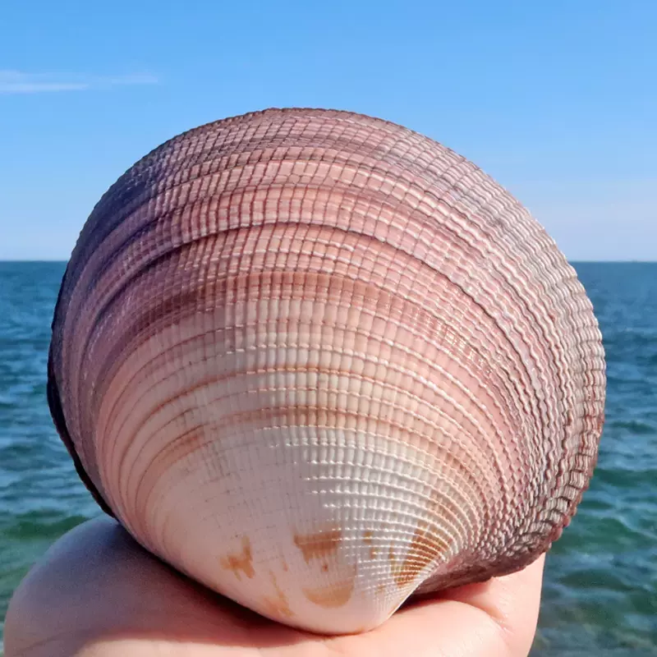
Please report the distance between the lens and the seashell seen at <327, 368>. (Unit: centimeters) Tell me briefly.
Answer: The seashell seen at <327, 368> sits 17.4 centimeters from the camera.
